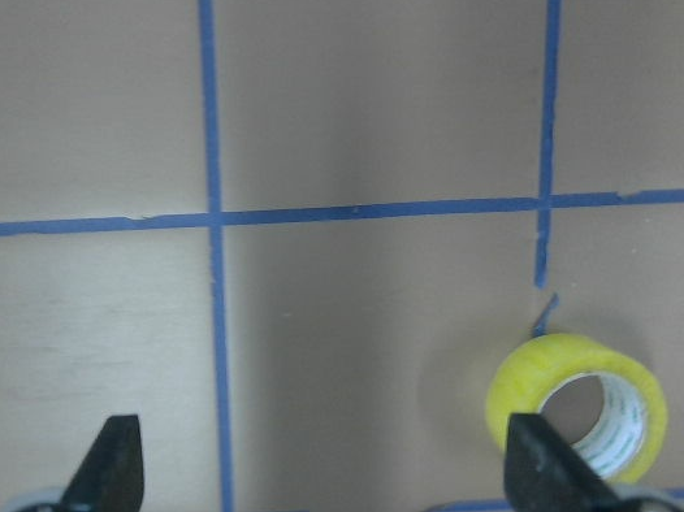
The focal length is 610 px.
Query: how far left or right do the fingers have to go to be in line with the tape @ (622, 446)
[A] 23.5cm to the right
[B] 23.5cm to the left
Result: A
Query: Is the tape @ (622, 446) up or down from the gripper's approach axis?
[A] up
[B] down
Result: B
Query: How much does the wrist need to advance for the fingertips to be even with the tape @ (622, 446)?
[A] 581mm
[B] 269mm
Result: B
